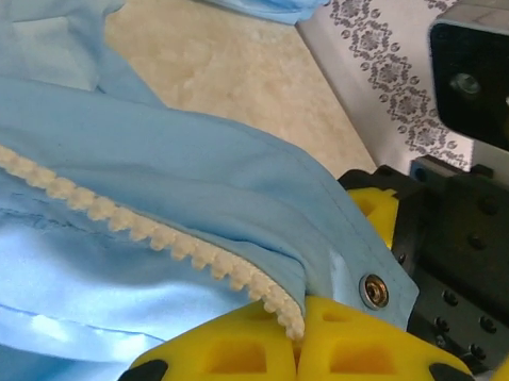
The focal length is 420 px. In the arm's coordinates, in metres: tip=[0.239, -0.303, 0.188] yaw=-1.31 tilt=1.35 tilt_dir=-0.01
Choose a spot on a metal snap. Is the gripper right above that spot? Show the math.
Metal snap: at (373, 291)
Spot straight below the gripper: below the picture
Error right in the picture ≈ 0.024 m
Error up in the picture ≈ 0.014 m
Picture right, in the arm's axes = (cos(yaw), sin(yaw)) = (cos(-1.31), sin(-1.31)) = (0.258, -0.966)
Picture up, in the arm's axes = (-sin(yaw), cos(yaw)) = (0.966, 0.258)
Move = error right × picture right + error up × picture up = 0.024 × (0.258, -0.966) + 0.014 × (0.966, 0.258) = (0.020, -0.020) m
Target = tip + move = (0.239, -0.303) + (0.020, -0.020) = (0.259, -0.323) m
Distance to move = √(0.020² + (-0.020)²) = 0.028 m
Lined up (within 0.02 m)? 0.028 ≥ 0.02, so no
